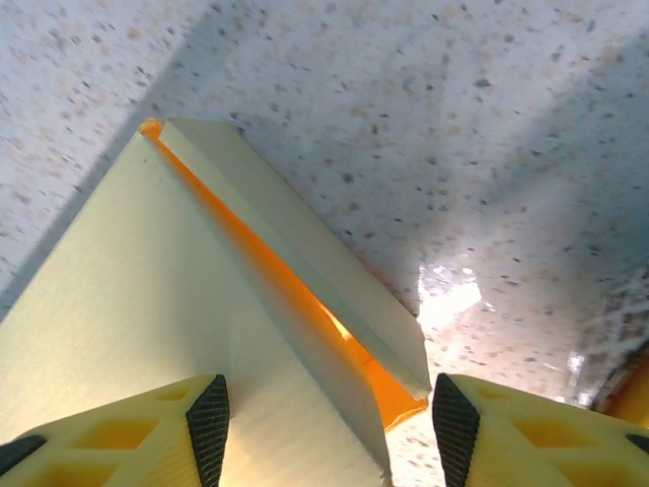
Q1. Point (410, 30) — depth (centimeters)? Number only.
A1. 11.8

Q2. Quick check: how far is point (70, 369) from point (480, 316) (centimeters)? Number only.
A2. 13.5

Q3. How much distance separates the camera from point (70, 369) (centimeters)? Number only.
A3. 11.5

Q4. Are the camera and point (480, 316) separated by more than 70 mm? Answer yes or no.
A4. Yes

